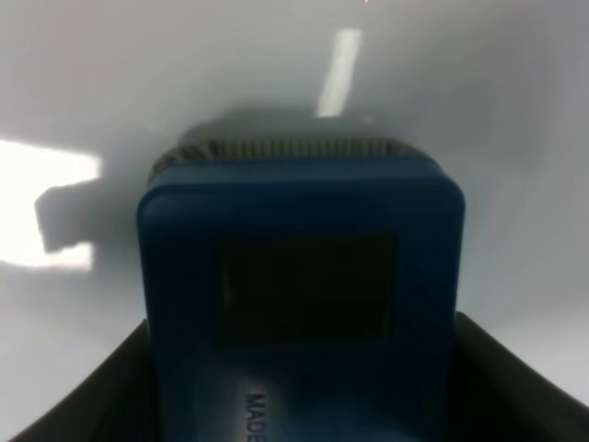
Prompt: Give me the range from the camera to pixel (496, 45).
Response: About 12.2 cm

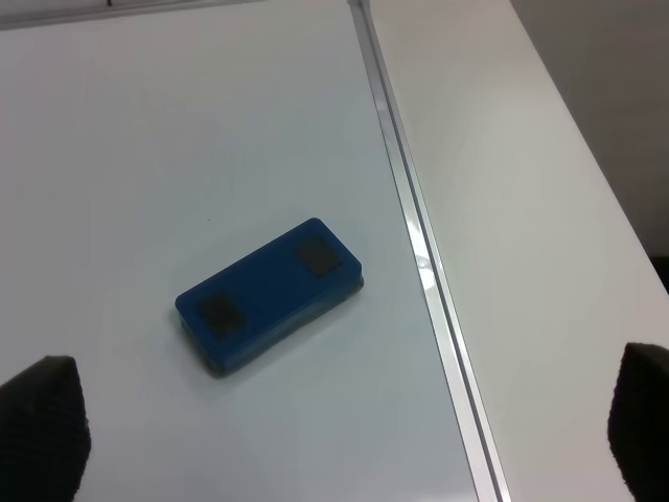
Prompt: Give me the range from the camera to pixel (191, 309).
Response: About 42.0 cm

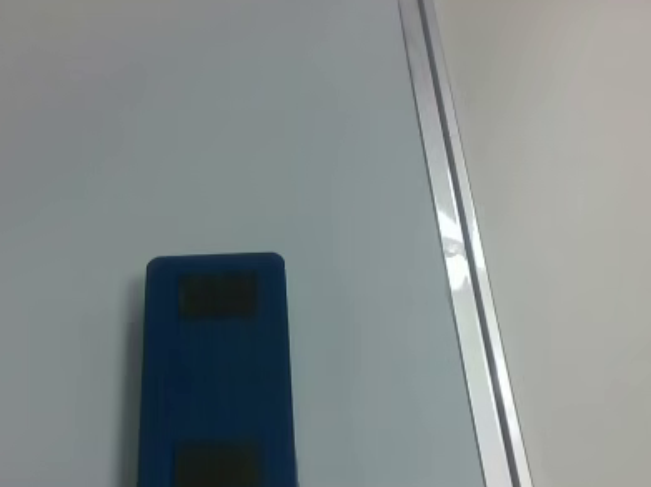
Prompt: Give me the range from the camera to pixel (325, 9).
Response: About 52.0 cm

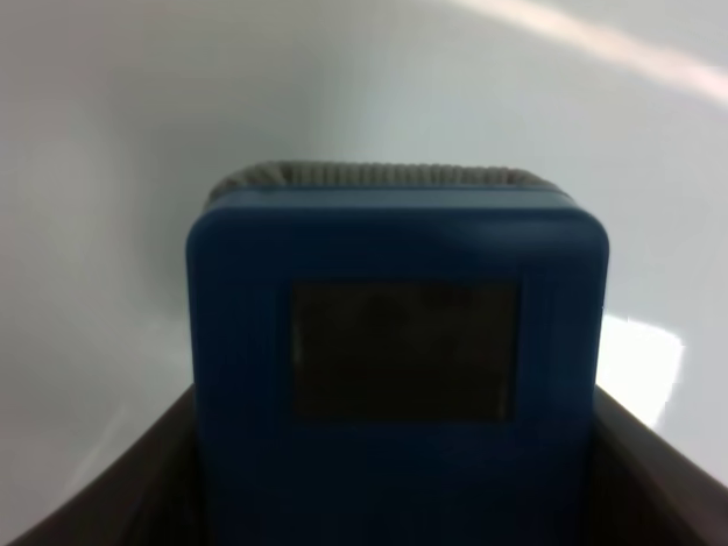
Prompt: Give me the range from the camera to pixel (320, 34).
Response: About 22.0 cm

